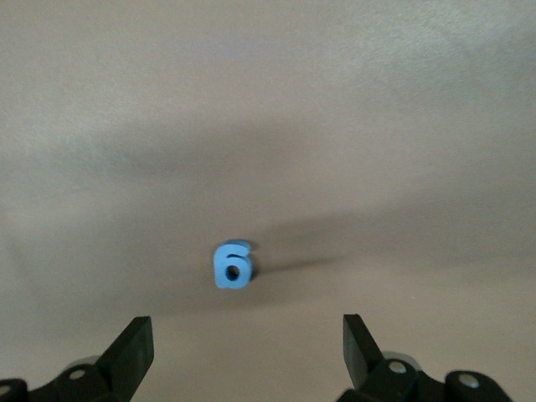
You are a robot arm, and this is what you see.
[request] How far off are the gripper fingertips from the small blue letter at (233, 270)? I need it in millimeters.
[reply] 61 millimeters
